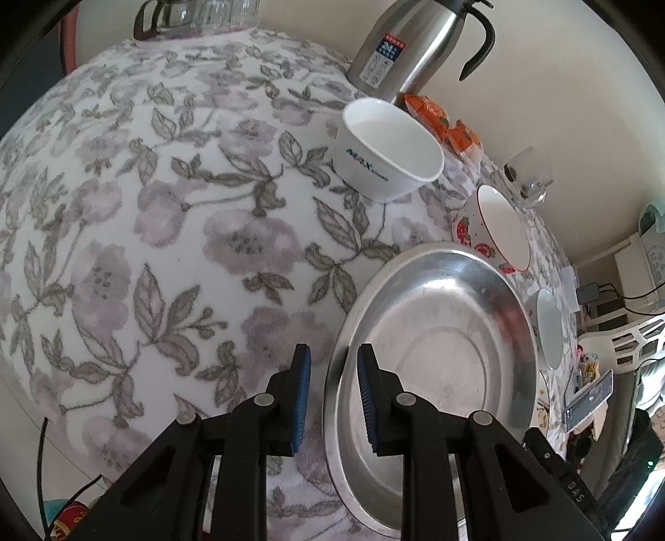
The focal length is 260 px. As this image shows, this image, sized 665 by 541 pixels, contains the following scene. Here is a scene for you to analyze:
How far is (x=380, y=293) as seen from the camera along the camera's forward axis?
15.1 cm

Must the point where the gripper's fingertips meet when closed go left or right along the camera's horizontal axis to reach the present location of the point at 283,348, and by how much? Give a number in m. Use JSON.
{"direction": "left", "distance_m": 0.034}

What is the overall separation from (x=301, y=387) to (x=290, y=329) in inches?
3.61

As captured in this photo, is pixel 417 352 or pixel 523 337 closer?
pixel 417 352

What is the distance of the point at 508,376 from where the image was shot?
0.200 m

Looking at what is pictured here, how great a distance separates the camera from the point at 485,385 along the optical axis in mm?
195

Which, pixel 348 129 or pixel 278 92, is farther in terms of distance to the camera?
pixel 278 92

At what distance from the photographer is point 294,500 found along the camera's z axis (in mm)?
140

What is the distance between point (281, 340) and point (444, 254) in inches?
5.32

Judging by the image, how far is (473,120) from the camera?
1.331ft

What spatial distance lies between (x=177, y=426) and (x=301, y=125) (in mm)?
292

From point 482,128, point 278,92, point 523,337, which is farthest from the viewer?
point 482,128

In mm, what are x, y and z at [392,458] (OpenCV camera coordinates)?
(40, 112, 136)

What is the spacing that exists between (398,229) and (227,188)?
168 mm

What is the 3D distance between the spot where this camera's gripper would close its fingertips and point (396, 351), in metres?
0.060

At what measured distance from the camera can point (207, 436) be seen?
0.216 ft

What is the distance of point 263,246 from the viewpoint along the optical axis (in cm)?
19.2

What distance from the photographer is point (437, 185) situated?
0.994 ft

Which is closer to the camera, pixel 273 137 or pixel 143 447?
pixel 143 447

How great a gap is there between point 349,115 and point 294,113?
0.088 m

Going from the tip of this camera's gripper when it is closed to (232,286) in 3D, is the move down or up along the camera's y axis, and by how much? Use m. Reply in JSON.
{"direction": "up", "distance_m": 0.035}

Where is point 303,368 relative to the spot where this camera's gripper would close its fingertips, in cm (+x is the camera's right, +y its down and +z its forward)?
(-1.1, -0.1, -3.0)

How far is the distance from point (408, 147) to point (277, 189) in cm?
15.8

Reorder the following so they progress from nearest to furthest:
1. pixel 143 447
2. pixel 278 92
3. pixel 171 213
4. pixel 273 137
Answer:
pixel 143 447 → pixel 171 213 → pixel 273 137 → pixel 278 92

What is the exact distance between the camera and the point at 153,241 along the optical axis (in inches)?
6.25

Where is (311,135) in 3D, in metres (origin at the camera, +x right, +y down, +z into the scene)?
(-0.022, -0.166, 0.247)

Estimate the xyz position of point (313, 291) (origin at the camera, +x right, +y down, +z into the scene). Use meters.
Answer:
(-0.014, 0.004, 0.196)
